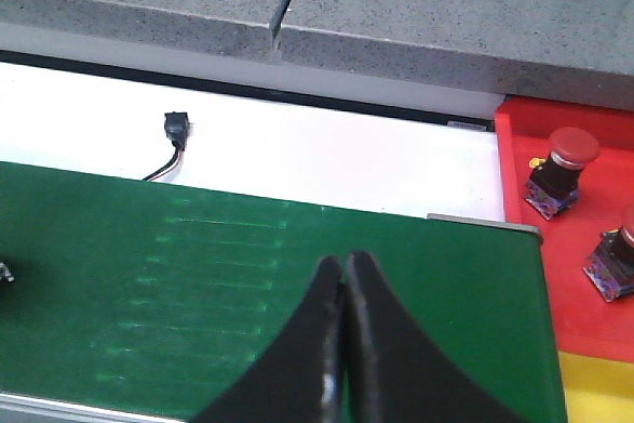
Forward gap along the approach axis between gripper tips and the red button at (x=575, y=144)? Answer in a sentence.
The axial distance from the jaws to the red button at (x=575, y=144) is 29.1 cm.
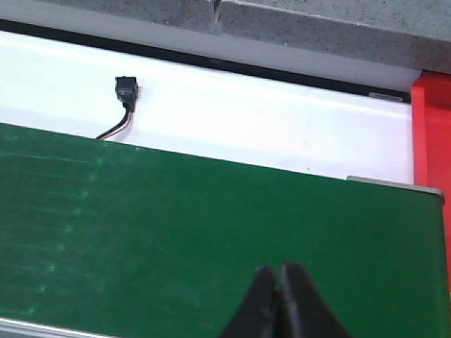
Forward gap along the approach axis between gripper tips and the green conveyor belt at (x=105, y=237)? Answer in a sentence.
The axial distance from the jaws to the green conveyor belt is 19.2 cm.
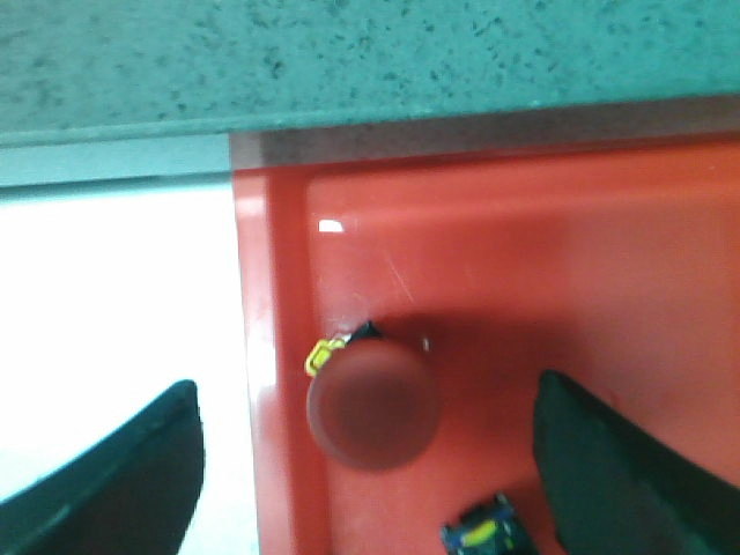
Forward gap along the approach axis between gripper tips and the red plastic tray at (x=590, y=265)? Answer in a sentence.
The axial distance from the jaws to the red plastic tray is 12.7 cm.
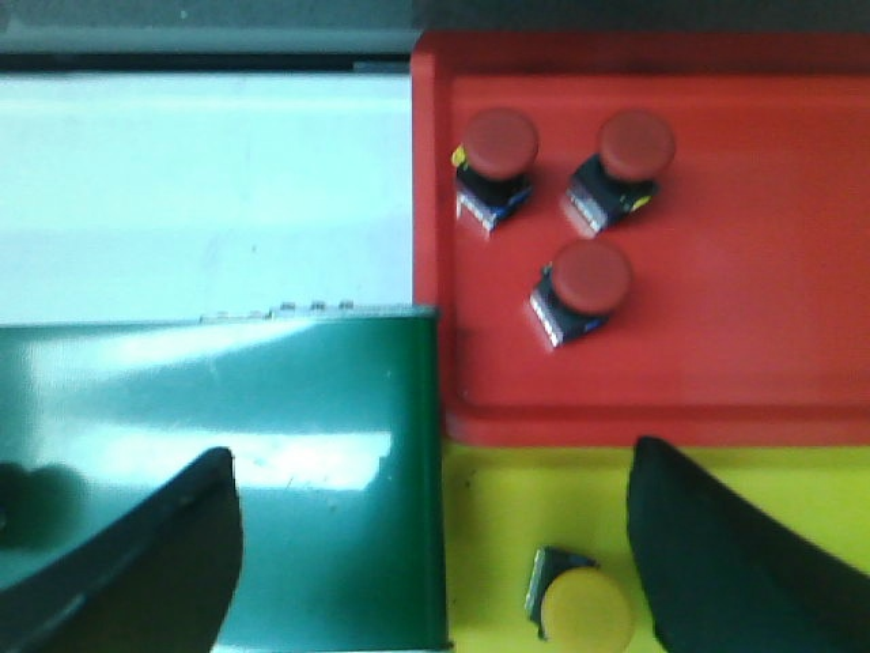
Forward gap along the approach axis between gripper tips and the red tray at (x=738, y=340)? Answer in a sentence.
The axial distance from the jaws to the red tray is 24.9 cm.
